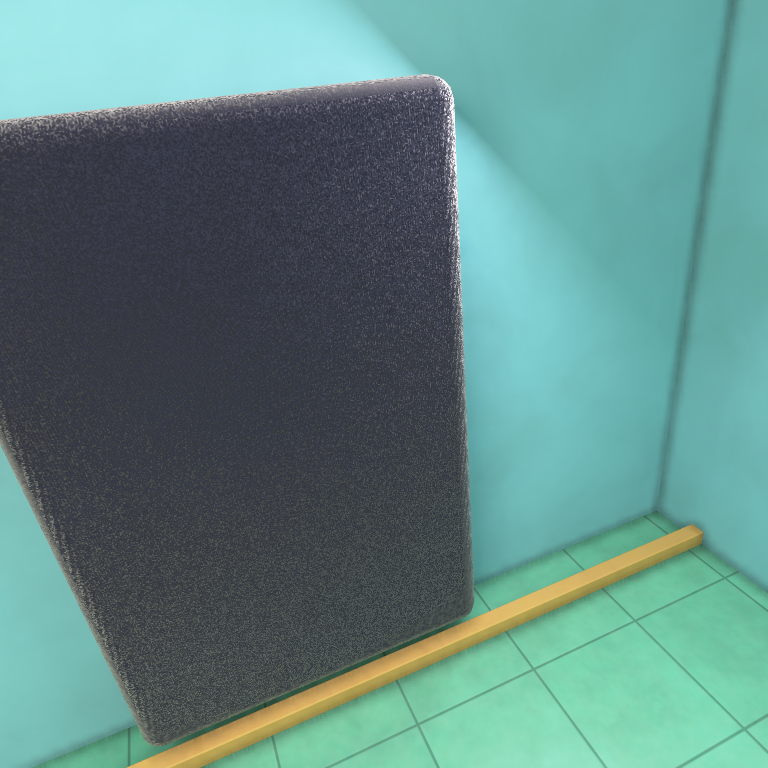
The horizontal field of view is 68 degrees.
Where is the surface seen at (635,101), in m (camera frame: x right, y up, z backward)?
(0.617, 0.693, -1.398)

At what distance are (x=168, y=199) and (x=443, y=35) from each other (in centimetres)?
66.6

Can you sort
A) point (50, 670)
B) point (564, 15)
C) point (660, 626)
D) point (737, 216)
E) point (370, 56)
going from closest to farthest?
point (370, 56) < point (564, 15) < point (50, 670) < point (737, 216) < point (660, 626)

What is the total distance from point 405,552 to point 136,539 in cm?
65.5

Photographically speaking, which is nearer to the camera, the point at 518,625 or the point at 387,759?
the point at 387,759

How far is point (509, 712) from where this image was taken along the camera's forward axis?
1498 millimetres

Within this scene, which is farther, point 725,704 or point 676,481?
point 676,481

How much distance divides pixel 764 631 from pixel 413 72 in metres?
1.758

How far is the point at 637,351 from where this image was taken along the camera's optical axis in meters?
1.744

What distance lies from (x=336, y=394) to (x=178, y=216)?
0.468m

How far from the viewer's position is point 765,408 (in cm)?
159.0

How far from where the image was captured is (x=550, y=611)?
176.5 centimetres

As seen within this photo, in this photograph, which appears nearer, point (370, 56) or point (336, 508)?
point (370, 56)

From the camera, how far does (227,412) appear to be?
114.0 cm

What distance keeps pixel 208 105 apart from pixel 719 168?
1.338 meters

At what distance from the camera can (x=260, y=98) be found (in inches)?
37.88

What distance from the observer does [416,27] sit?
44.94 inches

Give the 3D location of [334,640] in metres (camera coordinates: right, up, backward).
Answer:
(-0.131, -0.680, -1.510)

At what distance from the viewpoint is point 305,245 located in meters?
1.067

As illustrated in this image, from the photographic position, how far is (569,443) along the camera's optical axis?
179.1 cm

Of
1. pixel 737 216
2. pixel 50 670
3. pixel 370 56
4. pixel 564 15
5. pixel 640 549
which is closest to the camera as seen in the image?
pixel 370 56

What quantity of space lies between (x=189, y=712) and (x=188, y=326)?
100.2 cm

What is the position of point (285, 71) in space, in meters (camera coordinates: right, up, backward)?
(-0.187, 0.595, -1.084)
